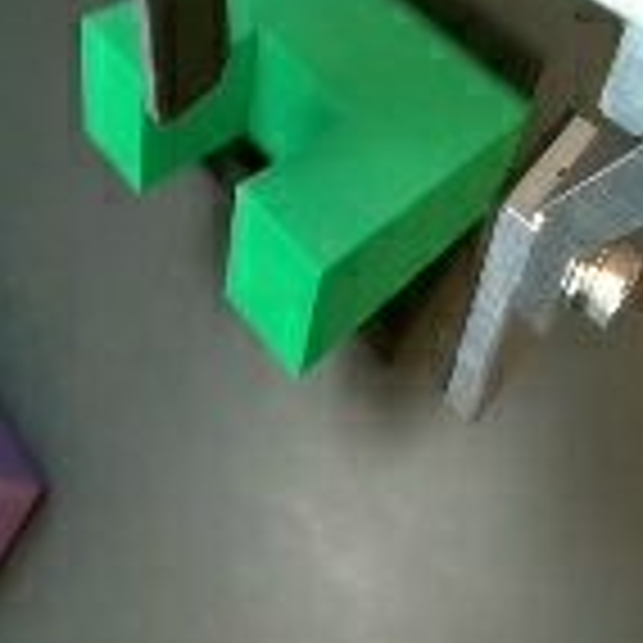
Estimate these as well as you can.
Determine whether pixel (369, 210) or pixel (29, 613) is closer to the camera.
pixel (369, 210)

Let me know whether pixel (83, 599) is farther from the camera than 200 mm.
Yes

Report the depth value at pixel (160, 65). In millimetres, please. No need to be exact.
160

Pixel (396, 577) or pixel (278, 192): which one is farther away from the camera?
pixel (396, 577)

